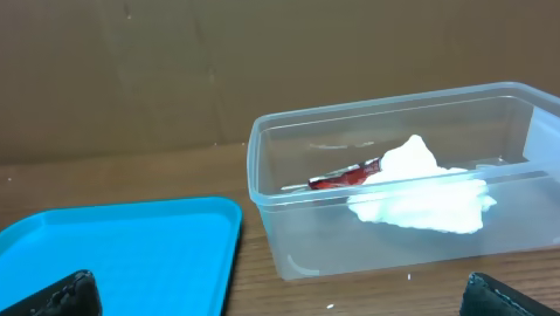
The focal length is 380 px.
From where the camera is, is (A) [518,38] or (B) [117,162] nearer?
(A) [518,38]

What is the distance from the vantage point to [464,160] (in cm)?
47.9

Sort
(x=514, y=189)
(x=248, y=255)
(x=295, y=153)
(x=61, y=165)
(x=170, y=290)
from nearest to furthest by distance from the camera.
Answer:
(x=514, y=189) < (x=170, y=290) < (x=248, y=255) < (x=295, y=153) < (x=61, y=165)

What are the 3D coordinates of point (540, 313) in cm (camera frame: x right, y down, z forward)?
(4.9, 2.9, 7.1)

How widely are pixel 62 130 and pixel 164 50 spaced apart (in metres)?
0.248

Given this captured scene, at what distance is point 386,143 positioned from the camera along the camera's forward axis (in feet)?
1.537

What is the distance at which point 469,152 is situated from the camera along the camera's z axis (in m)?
0.475

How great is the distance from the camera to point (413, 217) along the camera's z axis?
31.0 centimetres

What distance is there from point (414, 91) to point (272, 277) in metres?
0.389

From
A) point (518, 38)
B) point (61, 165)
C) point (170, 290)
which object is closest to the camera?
point (170, 290)

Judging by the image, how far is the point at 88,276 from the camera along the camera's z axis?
0.091 m

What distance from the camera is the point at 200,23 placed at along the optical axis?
1.844 ft

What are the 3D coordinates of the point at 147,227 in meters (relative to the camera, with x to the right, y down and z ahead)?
(-0.158, 0.083, 0.454)

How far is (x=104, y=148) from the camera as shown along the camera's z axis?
0.674 m

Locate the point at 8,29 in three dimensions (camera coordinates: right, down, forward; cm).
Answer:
(-42.3, -20.0, 58.1)

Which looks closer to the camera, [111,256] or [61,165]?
[111,256]

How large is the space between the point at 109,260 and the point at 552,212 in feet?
1.406

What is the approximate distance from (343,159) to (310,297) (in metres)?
0.197

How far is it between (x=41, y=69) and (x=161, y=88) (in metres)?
0.200

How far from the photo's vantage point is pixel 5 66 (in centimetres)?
61.1

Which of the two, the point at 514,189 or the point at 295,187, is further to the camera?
the point at 295,187

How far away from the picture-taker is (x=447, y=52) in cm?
56.3

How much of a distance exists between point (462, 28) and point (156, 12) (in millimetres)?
450
